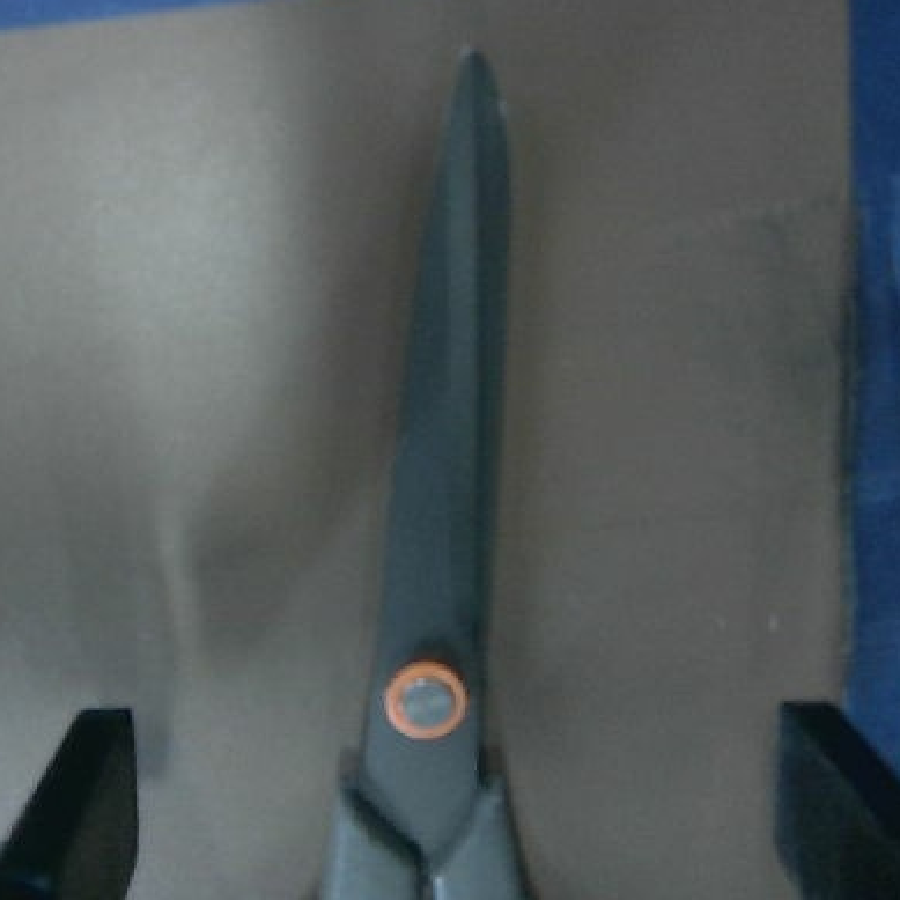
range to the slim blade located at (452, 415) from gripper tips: 5.4 centimetres
